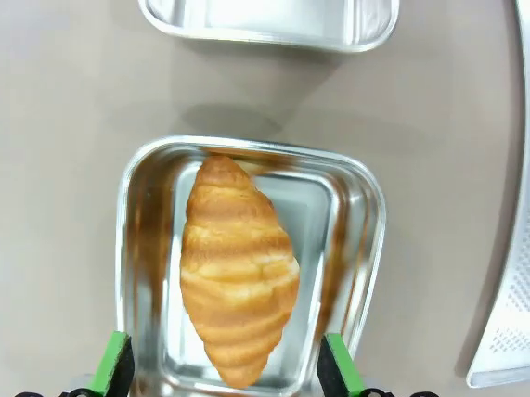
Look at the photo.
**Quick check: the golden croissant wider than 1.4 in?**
Yep.

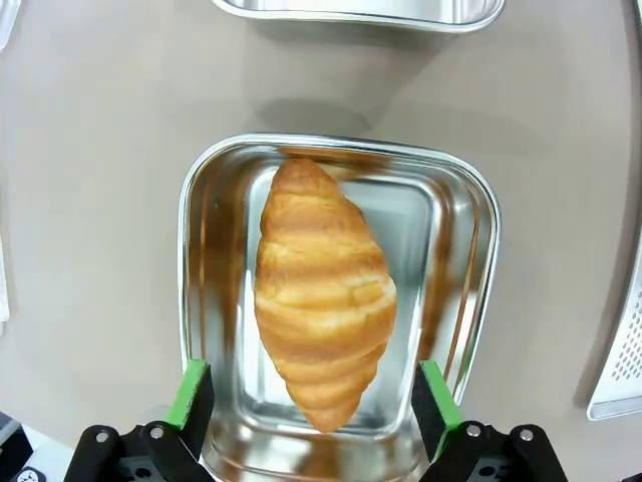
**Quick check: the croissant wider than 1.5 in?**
Yep.

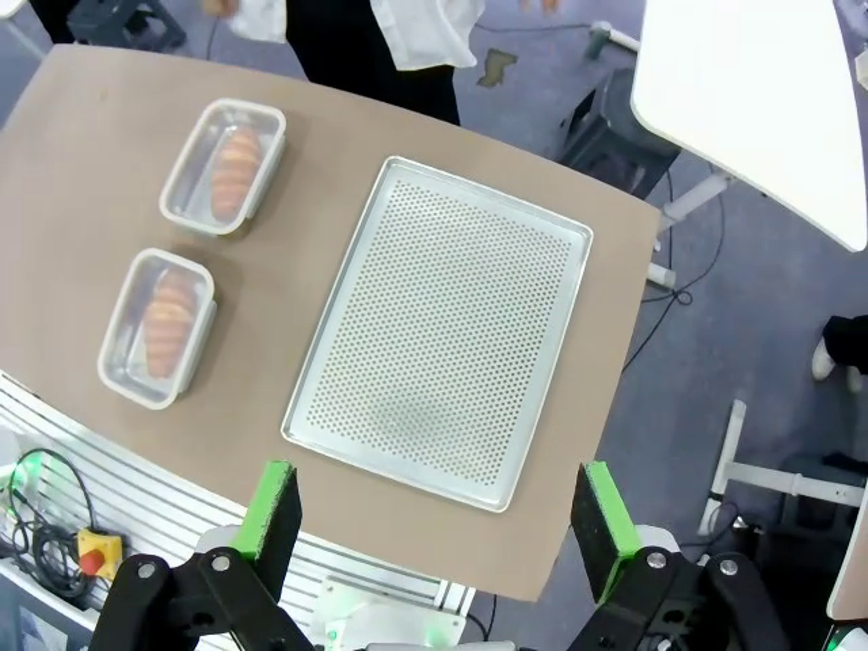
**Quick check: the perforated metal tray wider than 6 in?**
Yep.

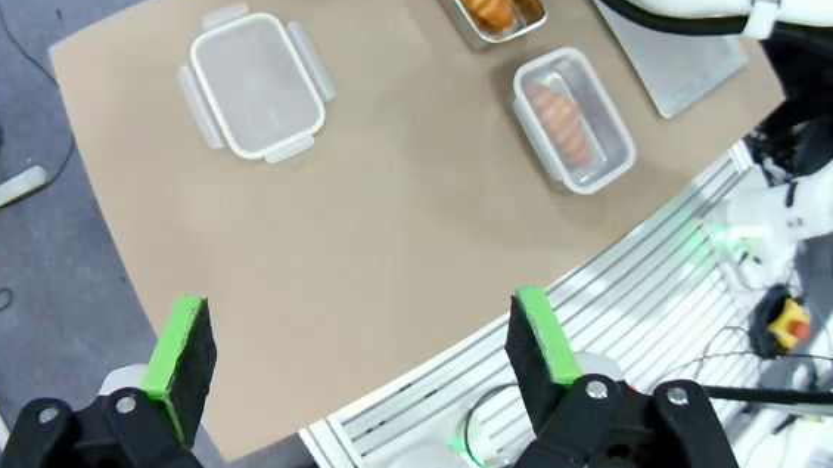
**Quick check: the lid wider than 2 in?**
Yep.

